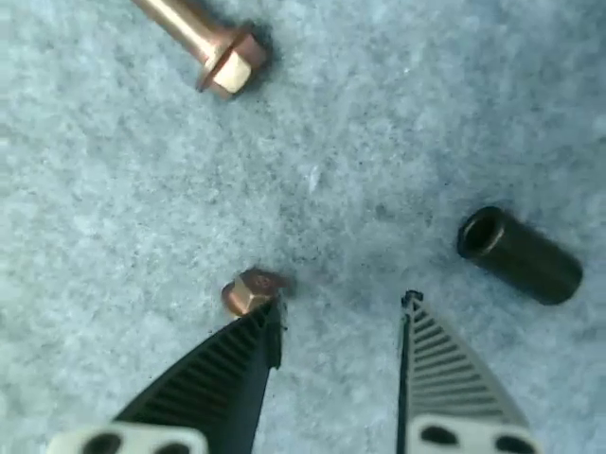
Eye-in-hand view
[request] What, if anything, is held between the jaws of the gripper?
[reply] Nothing; the jaws are open
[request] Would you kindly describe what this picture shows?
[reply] The picture shows an open gripper with two ridged dark fingers above a mottled grey surface, on which lie two copper-coloured hex-headed pieces of hardware and a black hollow cylinder.
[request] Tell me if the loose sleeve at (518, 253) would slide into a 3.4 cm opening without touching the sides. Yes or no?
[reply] Yes.
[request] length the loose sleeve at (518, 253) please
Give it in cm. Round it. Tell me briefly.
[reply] Roughly 4 cm.
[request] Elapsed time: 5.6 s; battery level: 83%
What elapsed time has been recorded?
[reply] The recorded elapsed time is 5.6 s.
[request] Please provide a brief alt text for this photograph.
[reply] Open gripper above hardware on a mottled surface
